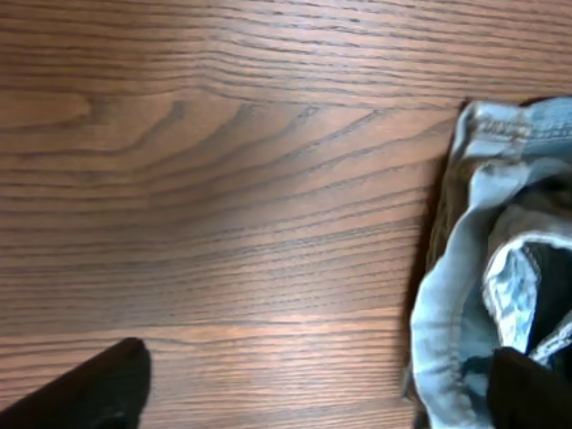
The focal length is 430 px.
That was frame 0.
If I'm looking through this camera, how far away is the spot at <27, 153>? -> 7.8 inches, roughly.
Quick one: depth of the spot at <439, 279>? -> 9.5 inches.
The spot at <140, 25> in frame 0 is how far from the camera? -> Close to 7.2 inches.
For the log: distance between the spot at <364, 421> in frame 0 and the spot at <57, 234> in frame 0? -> About 8.9 inches, straight-line.
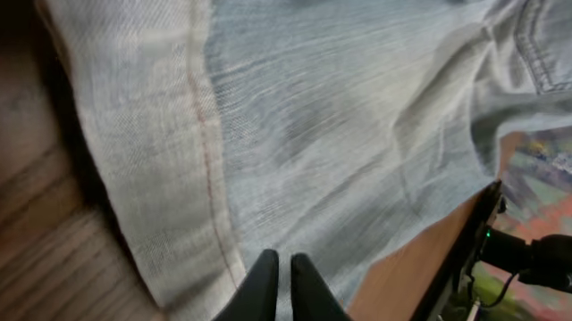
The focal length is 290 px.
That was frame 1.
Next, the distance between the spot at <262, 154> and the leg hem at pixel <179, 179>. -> My estimate is 1.5 inches.
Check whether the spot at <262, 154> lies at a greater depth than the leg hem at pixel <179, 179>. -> yes
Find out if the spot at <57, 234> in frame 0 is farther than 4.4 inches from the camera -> yes
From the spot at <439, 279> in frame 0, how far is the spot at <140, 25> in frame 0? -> ~7.8 inches
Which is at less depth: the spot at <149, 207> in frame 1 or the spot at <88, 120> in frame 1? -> The spot at <88, 120> in frame 1 is nearer.
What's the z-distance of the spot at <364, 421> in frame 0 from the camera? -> 11.4 inches or so.
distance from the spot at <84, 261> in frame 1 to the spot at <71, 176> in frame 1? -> The distance is about 1.1 inches.
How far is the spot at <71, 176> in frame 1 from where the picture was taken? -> Close to 3.3 inches.
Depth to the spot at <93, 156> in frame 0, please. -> Close to 7.9 inches.
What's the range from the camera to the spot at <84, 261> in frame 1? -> 3.6 inches or so.
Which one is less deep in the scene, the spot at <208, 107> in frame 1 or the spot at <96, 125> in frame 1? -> The spot at <96, 125> in frame 1 is nearer.
